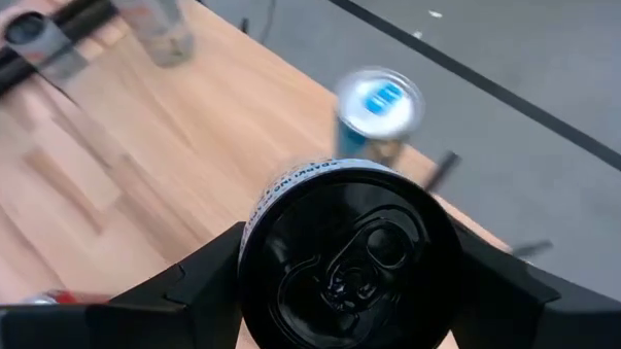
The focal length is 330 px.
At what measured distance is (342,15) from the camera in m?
1.76

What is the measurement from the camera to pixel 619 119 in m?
1.45

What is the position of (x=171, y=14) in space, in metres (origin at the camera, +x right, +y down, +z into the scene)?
(-0.142, -0.163, 0.341)

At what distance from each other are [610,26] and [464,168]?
1136 mm

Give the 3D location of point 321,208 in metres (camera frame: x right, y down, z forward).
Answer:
(0.003, 0.008, 0.077)

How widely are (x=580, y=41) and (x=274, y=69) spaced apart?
190.5 cm

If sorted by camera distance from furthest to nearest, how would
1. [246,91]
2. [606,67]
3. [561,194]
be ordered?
[606,67]
[561,194]
[246,91]

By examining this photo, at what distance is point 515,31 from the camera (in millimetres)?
1660

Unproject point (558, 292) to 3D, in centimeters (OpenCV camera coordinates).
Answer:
(4.7, 2.2, 6.2)

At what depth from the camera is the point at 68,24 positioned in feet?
2.00

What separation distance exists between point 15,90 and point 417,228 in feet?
2.47

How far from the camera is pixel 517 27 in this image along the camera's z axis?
1.67 m

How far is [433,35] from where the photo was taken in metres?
1.68

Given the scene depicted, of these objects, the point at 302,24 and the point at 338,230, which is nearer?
the point at 338,230

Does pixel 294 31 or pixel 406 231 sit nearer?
pixel 406 231

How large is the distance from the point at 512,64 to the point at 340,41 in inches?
32.82

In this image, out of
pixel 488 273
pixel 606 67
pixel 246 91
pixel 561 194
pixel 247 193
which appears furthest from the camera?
pixel 606 67

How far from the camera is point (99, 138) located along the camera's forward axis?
53.6cm

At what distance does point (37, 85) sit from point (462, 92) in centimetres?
153.3

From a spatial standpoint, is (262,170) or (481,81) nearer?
(262,170)

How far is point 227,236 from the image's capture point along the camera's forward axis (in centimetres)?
9.3

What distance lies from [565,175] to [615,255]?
33.7 centimetres

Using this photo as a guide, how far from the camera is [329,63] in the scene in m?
1.64
